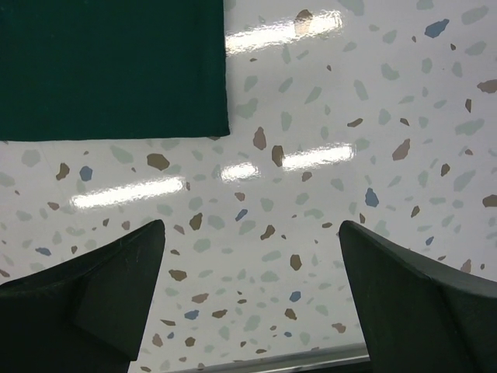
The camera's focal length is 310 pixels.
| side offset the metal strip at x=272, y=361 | Right by 23 mm. |
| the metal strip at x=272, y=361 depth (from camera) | 382 mm. |
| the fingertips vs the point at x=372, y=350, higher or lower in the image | Higher. |
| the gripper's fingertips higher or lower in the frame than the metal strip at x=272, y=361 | Higher. |
